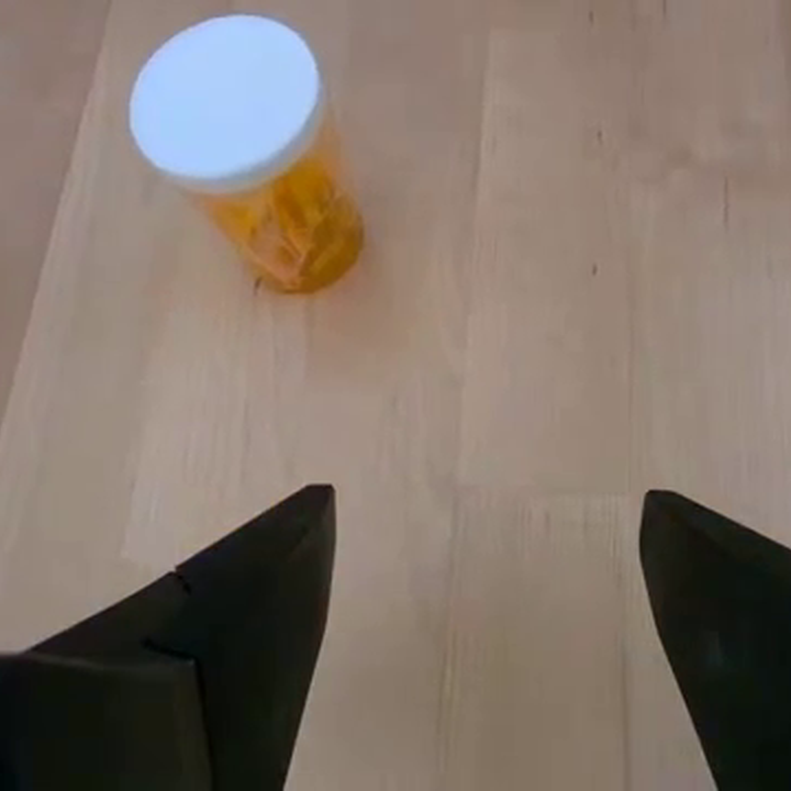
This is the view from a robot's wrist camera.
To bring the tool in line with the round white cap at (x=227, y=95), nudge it left.
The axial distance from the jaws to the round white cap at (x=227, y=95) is 78 mm.
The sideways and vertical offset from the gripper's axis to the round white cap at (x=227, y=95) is 56 mm left and 66 mm up.
